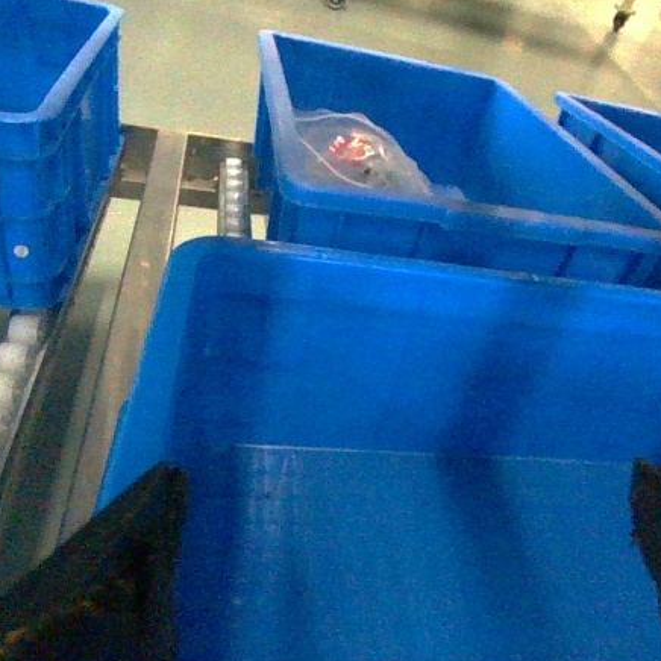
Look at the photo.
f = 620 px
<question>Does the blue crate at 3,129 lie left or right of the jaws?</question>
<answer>left</answer>
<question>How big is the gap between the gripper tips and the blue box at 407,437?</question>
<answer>345 mm</answer>
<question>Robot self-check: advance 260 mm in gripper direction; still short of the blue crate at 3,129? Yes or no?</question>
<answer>yes</answer>
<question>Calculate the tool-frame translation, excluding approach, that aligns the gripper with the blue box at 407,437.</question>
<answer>23 mm right; 208 mm down</answer>
